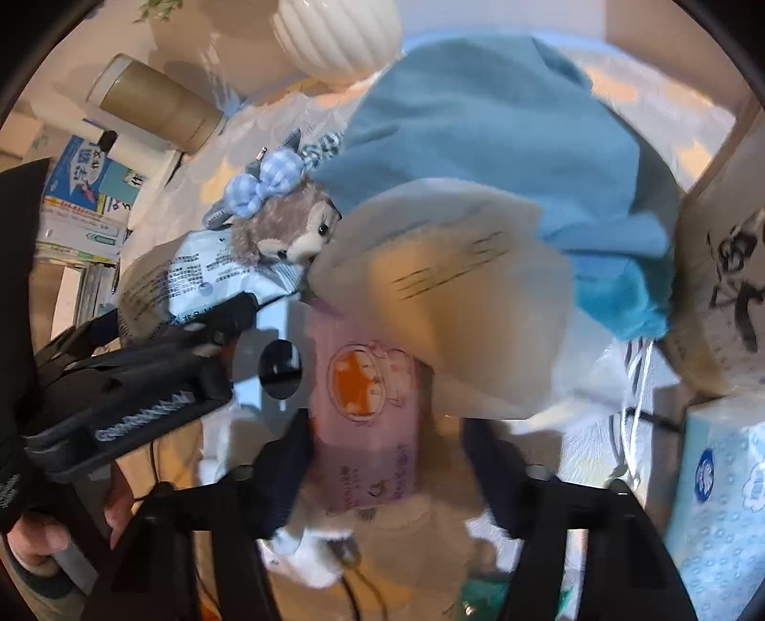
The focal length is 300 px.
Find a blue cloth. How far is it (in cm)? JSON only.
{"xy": [282, 169], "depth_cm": 10.5}
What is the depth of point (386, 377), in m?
0.106
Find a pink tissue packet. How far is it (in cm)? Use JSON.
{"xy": [365, 397], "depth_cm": 10.2}
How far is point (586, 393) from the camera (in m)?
0.095
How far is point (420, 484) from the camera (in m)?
0.117
